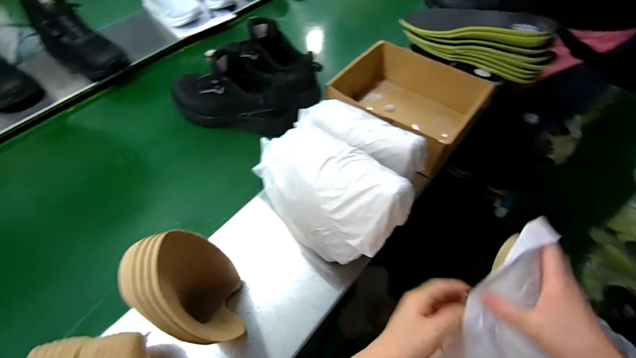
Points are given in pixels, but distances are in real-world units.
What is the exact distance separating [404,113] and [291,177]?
38.9 cm

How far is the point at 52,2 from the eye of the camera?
2.132ft

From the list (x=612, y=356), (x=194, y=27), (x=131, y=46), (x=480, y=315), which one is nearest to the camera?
(x=612, y=356)

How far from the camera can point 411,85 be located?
2.323 feet

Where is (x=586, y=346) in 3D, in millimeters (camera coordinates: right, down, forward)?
(249, 155, 280)

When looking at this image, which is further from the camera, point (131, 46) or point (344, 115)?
point (131, 46)

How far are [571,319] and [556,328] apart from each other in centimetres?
1.6

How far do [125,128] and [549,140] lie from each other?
1.639 m

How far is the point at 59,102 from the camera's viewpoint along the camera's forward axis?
69.6 centimetres

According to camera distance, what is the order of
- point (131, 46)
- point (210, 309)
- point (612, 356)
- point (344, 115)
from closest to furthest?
point (612, 356) → point (210, 309) → point (344, 115) → point (131, 46)

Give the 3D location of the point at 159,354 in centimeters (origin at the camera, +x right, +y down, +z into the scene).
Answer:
(-22.1, 24.4, 40.5)

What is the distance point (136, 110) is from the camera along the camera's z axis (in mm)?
707

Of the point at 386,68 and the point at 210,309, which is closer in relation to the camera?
the point at 210,309

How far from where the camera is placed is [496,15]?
65.1cm

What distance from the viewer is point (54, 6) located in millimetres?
651

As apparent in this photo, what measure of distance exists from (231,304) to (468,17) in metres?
0.778

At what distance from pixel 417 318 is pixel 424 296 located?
0.028 metres

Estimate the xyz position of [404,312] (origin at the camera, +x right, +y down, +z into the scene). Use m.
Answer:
(0.099, 0.153, 0.343)

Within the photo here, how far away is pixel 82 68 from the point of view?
28.25 inches

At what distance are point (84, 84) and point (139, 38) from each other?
0.332 meters

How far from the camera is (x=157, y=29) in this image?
3.375 ft

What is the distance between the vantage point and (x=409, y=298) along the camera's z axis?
0.352 meters

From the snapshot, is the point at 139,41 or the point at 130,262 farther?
the point at 139,41
